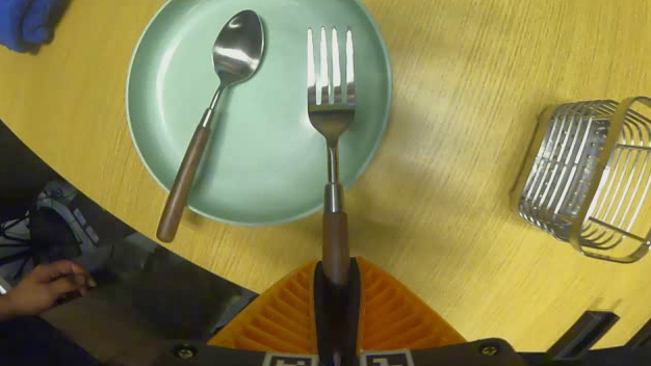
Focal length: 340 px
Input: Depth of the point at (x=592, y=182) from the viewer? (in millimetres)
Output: Approx. 141 millimetres
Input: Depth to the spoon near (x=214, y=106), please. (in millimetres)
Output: Approx. 234 millimetres
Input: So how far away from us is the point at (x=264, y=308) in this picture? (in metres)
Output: Approx. 0.109 metres
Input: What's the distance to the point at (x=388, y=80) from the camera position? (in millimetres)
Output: Approx. 207 millimetres
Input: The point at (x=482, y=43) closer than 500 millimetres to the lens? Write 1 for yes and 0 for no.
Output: 1
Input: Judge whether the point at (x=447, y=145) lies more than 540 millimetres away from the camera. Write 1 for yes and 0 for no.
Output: 0
